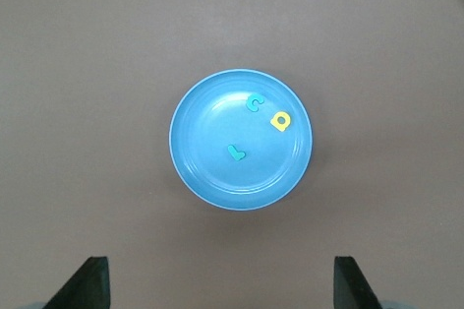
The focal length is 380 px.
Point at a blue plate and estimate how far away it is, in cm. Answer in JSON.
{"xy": [240, 130], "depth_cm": 54.5}
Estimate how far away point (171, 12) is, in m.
0.535
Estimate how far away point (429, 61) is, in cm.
53.9
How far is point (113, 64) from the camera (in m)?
0.543
